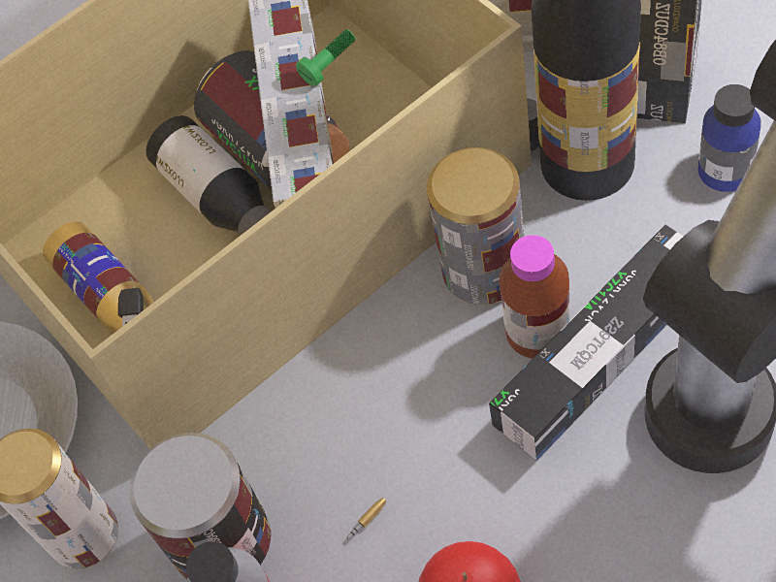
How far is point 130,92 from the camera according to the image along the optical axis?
1.14 metres

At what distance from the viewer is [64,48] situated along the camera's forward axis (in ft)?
3.47

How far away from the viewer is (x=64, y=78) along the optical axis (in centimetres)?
107.9

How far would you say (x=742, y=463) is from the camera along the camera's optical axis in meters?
0.96

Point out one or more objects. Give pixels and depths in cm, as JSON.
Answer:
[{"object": "bolt", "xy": [324, 58], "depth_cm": 103.8}, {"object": "can", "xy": [474, 220], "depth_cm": 96.4}]

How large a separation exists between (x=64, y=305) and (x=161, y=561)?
240mm

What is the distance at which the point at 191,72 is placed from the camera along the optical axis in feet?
3.85

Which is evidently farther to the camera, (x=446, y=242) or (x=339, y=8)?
(x=339, y=8)

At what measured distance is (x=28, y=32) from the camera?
4.185ft

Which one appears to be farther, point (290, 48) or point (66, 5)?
point (66, 5)

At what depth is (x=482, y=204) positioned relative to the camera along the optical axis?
3.172ft

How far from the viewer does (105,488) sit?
3.377 feet

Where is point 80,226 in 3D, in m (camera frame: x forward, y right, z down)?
(1.107, -0.246, -0.052)

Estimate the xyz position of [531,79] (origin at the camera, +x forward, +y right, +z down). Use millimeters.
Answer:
(1172, 121, -180)

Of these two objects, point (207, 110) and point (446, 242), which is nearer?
point (446, 242)

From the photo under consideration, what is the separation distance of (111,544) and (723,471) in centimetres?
43.9

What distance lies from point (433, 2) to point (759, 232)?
376 mm

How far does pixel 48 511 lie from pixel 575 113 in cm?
46.4
